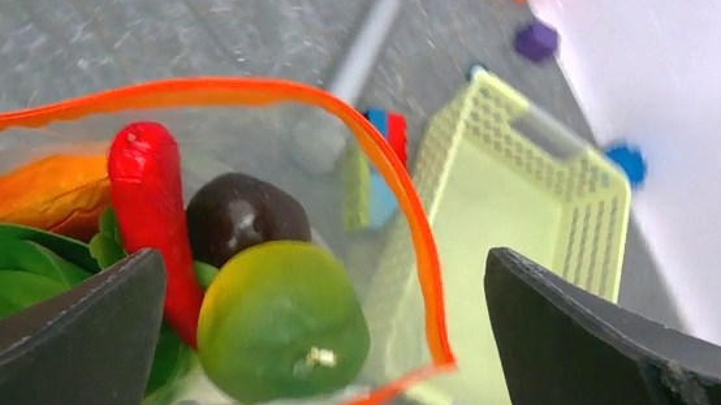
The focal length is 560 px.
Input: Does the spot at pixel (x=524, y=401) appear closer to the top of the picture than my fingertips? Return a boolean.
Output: False
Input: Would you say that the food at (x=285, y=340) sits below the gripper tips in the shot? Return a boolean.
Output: True
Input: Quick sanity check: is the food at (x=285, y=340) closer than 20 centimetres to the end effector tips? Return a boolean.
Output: True
